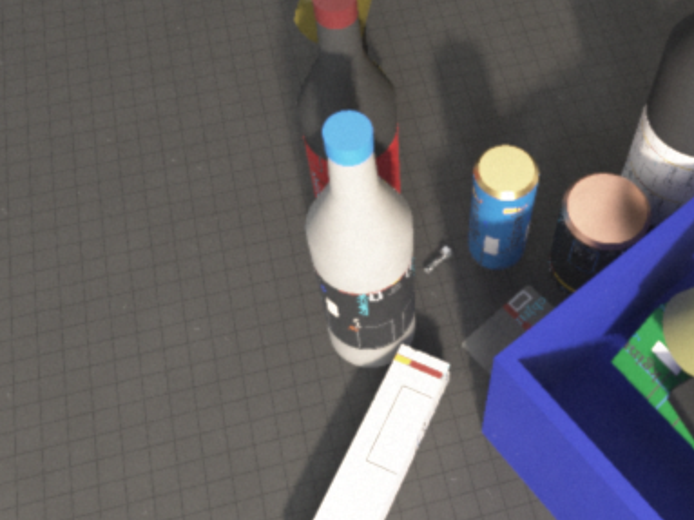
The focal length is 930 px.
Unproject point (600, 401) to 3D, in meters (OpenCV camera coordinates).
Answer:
(0.216, 0.121, 0.779)

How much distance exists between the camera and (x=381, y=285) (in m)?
0.675

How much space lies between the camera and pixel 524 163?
2.423 feet

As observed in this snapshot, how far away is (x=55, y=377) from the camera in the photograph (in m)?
0.833

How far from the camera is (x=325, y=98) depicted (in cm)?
68.2

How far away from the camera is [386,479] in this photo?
0.729m

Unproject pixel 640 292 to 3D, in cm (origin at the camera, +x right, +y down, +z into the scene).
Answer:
(24.1, 2.8, 74.0)

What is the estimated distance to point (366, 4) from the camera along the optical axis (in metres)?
0.790

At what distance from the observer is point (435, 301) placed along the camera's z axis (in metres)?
0.836

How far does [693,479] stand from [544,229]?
25.8 centimetres

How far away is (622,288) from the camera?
68.5cm
